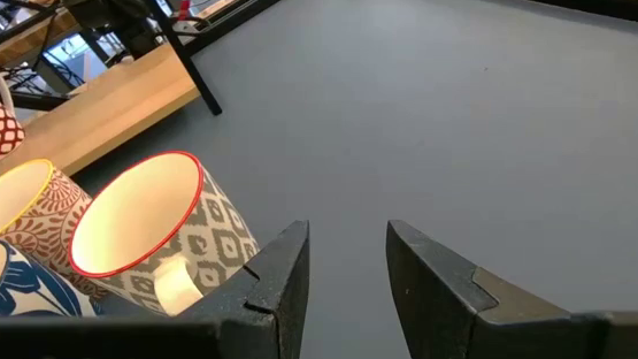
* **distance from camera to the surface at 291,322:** 70mm
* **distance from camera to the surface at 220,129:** 421mm
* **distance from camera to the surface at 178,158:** 220mm
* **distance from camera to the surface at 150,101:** 454mm
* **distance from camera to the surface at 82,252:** 199mm
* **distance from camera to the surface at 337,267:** 261mm
